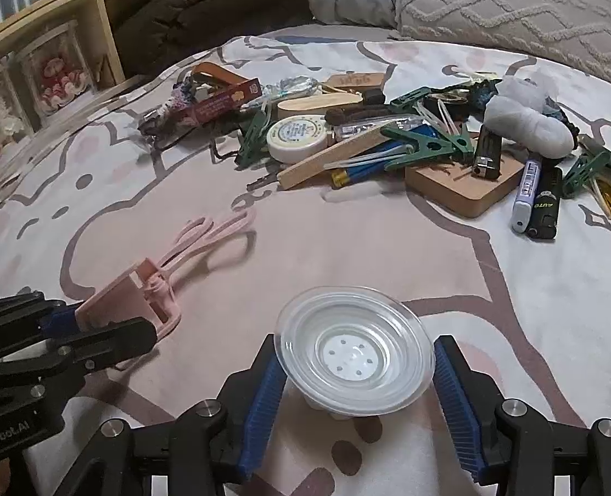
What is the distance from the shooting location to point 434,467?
97mm

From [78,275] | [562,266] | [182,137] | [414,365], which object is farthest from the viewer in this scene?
[182,137]

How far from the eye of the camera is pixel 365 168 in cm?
23.7

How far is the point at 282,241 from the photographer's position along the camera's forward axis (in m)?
0.206

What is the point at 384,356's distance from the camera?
0.108 m

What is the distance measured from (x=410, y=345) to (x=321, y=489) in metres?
0.063

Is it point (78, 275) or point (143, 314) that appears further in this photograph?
point (78, 275)

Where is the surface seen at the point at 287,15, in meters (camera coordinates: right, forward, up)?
(-0.080, 0.830, 0.680)

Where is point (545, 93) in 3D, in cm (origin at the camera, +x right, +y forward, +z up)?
(18.2, 19.6, 12.5)

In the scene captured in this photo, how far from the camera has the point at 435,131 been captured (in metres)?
0.230

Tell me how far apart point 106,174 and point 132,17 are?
57.0 centimetres

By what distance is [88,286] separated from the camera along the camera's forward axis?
0.670 ft

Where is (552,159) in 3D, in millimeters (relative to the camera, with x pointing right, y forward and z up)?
(177, 194, 68)

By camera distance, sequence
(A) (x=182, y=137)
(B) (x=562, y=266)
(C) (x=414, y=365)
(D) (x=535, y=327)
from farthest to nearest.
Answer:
(A) (x=182, y=137) > (B) (x=562, y=266) > (D) (x=535, y=327) > (C) (x=414, y=365)

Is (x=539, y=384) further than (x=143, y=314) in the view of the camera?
No

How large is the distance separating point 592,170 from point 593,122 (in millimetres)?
158

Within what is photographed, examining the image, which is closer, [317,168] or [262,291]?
[262,291]

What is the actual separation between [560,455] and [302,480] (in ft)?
0.288

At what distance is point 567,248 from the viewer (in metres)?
0.158

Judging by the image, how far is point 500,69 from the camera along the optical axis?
350 mm

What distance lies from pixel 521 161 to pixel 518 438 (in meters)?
0.216

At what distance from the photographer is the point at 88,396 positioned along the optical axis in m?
0.141
